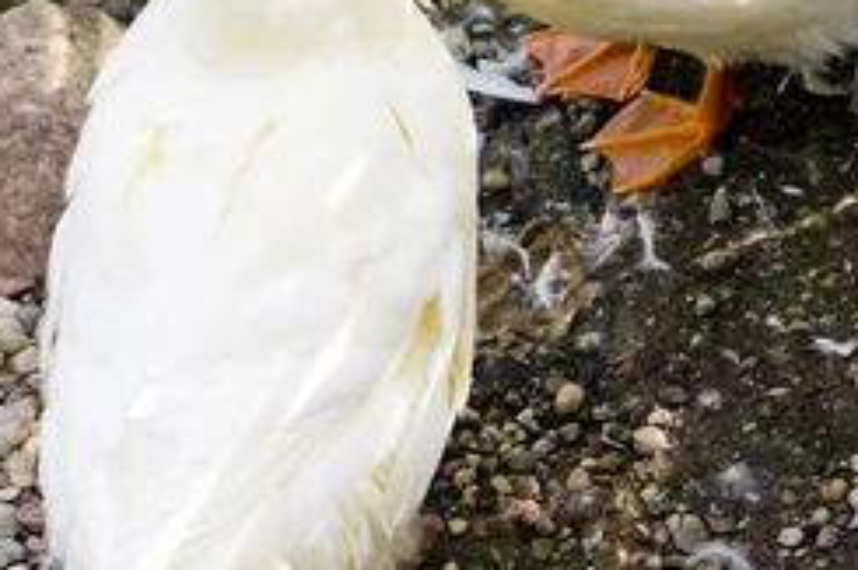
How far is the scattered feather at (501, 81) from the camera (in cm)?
416.4
